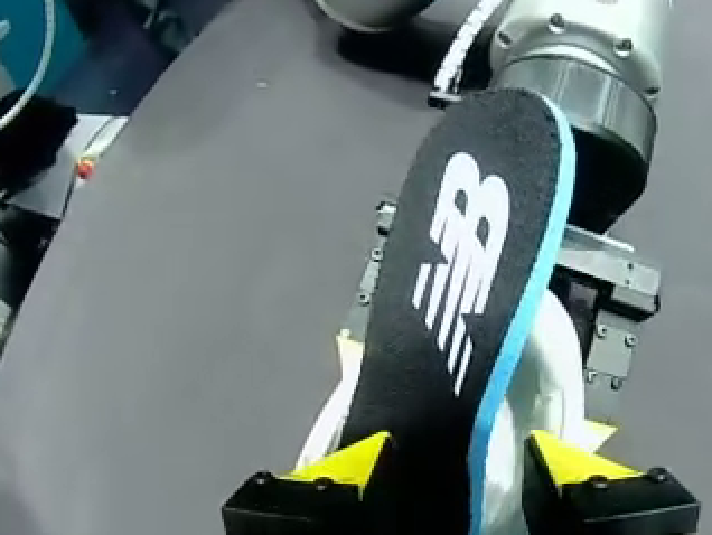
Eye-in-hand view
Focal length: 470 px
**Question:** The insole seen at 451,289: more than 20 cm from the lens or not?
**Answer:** no

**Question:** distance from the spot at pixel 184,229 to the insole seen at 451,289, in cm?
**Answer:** 24.0 cm

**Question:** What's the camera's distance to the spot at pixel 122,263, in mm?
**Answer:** 304 mm

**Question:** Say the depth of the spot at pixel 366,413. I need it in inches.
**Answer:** 5.2 in

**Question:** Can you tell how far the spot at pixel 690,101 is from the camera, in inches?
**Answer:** 11.6 in

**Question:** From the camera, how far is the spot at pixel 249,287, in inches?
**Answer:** 10.9 in

